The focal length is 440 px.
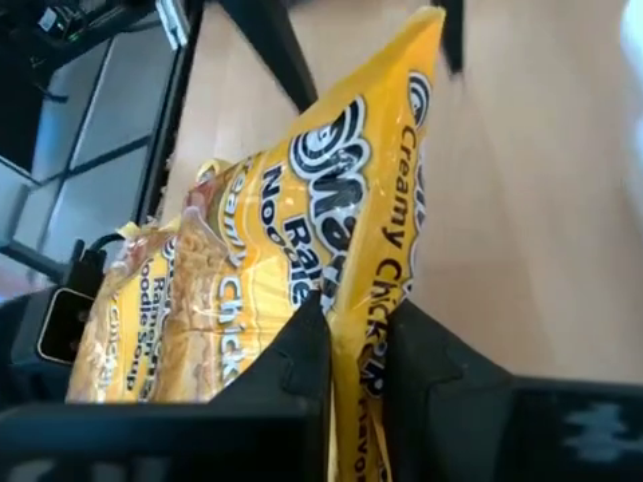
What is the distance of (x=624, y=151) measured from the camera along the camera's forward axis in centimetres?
20.0

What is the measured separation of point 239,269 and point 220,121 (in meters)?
0.258

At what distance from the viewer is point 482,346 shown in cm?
18.7

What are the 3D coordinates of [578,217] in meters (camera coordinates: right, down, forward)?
(0.111, -0.010, 0.196)

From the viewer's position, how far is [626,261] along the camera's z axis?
0.589 ft

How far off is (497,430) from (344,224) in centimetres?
5.5

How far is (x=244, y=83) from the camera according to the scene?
0.363 m

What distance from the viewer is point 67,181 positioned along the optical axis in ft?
6.677

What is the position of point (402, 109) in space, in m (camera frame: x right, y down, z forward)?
(0.017, -0.028, 0.094)

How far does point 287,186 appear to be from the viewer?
0.362 feet

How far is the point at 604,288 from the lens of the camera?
178 mm

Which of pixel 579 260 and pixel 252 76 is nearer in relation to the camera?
pixel 579 260

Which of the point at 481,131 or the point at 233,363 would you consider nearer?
the point at 233,363

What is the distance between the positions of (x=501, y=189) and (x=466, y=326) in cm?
7.1

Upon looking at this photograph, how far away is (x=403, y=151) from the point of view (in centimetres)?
9.3

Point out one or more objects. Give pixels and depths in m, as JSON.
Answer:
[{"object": "yellow Maruchan noodle packet", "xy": [339, 228], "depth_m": 0.096}]

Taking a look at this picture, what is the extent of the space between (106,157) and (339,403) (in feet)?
7.129

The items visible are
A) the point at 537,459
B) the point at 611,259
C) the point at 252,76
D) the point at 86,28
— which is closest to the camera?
the point at 537,459
